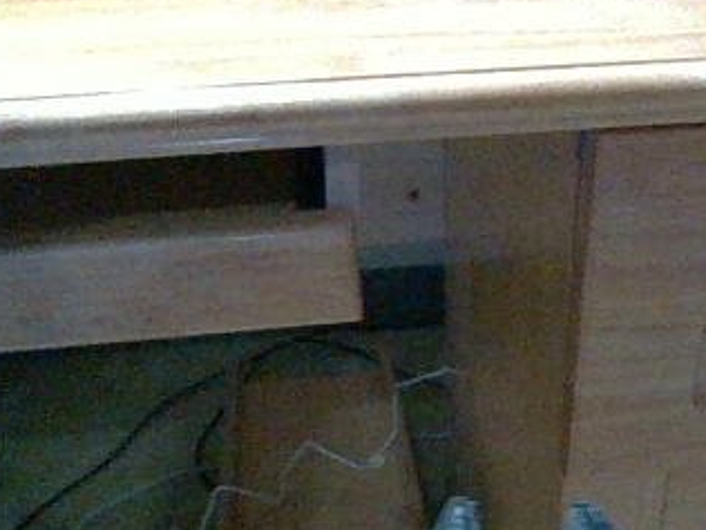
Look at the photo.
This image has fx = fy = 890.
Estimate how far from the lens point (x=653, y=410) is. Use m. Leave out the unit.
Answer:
0.439
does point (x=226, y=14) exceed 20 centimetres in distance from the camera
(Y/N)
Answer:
Y
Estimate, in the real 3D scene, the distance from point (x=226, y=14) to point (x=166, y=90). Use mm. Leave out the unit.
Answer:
129
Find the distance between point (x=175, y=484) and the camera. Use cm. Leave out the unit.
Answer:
131.4
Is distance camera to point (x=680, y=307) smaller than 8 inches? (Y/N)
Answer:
N
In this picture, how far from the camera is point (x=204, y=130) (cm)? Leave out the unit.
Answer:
35.4
